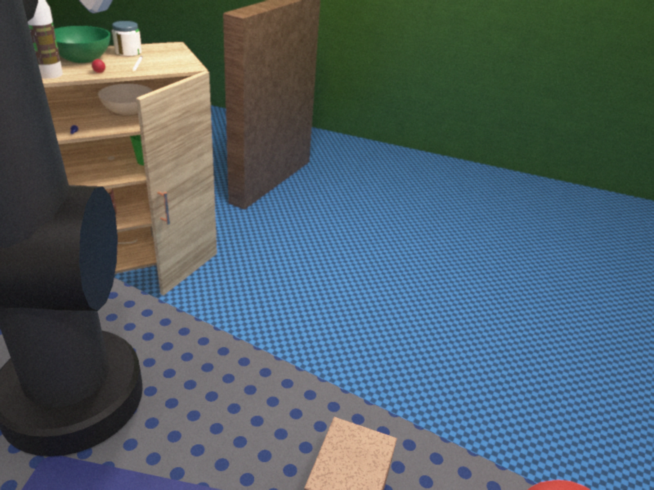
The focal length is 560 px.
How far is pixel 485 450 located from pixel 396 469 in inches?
48.22

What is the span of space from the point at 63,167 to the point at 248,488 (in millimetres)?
286

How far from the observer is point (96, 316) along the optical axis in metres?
0.457

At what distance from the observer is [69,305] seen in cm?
39.0

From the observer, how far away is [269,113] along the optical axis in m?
2.384

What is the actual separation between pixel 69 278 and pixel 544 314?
1.976 meters

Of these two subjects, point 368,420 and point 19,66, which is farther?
point 368,420

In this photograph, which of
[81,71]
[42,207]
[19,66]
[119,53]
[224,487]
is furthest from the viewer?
[119,53]

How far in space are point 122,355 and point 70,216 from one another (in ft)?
0.604

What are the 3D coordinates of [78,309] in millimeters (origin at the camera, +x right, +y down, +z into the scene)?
(-179, 46, 403)

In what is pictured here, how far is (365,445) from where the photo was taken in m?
0.427

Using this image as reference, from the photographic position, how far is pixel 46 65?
1.611m

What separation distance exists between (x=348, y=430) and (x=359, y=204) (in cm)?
219.4

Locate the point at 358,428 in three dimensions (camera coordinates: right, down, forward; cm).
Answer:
(2.5, 14.4, 43.9)

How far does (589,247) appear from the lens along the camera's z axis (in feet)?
8.063

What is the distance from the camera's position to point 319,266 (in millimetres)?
2198

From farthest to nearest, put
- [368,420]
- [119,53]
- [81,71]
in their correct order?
1. [119,53]
2. [81,71]
3. [368,420]

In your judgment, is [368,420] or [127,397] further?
[368,420]

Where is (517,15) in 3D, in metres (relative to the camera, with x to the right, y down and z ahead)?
(0.887, -1.069, 2.601)

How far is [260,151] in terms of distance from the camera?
2427 mm

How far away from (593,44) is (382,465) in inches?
105.60

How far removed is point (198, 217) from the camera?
6.595 feet

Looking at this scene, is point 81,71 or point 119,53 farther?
point 119,53
